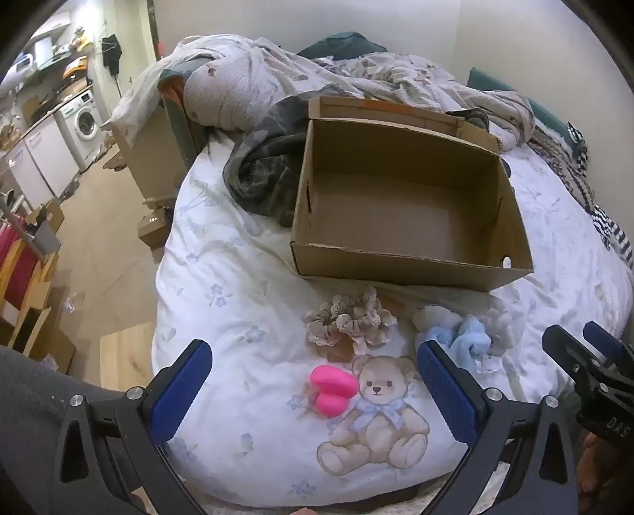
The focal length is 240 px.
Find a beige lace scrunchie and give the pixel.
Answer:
[350,321]

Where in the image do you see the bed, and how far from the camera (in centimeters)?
(222, 278), 29.2 centimeters

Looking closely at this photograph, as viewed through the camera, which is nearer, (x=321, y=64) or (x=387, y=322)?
(x=387, y=322)

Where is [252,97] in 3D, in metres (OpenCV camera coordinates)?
(-0.134, -0.372, 0.421)

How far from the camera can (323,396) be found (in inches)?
7.83

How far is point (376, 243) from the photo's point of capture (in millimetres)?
321

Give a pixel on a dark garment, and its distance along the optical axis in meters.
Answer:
(261, 170), 0.349 meters

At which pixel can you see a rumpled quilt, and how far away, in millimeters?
[277, 75], 487 millimeters

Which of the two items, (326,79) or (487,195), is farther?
(326,79)

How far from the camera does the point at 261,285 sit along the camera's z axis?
286 mm

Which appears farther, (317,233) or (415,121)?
(415,121)

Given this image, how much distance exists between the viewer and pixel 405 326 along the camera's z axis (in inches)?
10.34

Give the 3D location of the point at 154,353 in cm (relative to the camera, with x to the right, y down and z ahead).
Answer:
(-19.0, 10.1, 23.4)

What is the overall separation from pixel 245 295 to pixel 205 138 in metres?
0.473

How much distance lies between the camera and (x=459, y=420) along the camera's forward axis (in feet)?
0.203

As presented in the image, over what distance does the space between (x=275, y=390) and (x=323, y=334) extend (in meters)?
0.076

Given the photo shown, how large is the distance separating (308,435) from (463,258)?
1.006 feet

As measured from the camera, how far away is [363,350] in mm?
231

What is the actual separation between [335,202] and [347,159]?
0.069 metres

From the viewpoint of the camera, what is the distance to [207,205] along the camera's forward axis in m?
0.371

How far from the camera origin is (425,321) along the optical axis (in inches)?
9.24
